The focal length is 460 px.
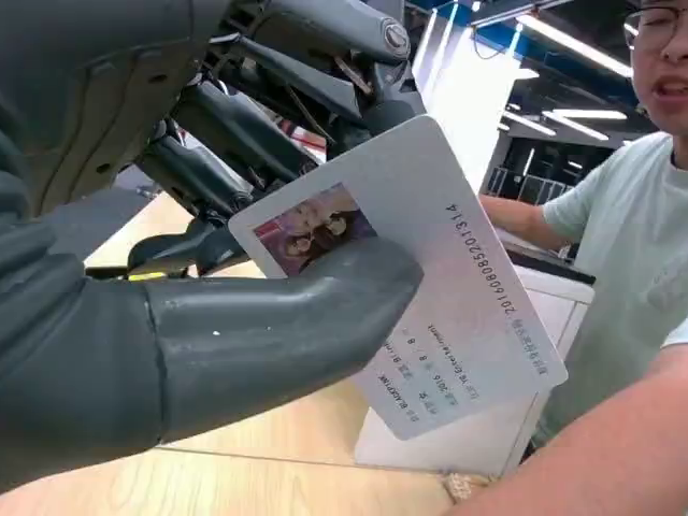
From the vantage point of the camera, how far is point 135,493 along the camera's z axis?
37.5 cm

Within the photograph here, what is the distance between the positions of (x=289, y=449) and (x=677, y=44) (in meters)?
0.553

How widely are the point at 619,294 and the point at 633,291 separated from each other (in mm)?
23

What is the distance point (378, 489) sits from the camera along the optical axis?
453mm

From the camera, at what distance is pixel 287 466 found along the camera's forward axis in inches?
17.88

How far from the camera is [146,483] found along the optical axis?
389 mm

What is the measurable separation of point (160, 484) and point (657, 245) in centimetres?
58.6

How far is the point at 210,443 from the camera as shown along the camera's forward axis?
1.493 ft

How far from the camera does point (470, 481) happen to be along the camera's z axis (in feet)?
1.604

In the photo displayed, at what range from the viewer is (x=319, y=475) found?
1.482 feet

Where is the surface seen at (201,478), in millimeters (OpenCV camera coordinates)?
(-123, 192, 410)

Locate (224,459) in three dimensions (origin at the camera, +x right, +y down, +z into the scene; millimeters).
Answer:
(-111, 189, 441)

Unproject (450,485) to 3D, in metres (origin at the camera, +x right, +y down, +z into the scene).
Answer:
(0.113, 0.240, 0.474)

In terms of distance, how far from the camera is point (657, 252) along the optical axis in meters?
0.527

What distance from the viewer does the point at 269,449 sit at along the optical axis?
47.1 centimetres

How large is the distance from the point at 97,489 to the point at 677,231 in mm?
631
